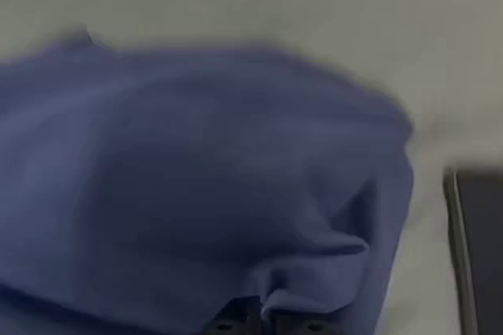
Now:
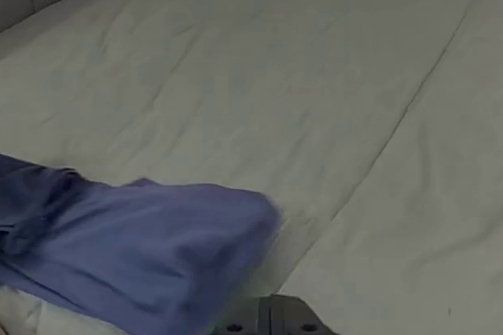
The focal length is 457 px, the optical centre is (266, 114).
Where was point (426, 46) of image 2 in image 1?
out of view
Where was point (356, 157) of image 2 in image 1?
out of view
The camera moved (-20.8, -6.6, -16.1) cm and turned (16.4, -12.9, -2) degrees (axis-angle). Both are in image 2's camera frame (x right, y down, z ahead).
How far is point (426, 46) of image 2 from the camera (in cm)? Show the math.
In image 1: out of view, so can't triangulate
Depth: about 72.0 cm
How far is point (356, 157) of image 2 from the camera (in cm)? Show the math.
In image 1: out of view, so can't triangulate
Depth: about 50.6 cm
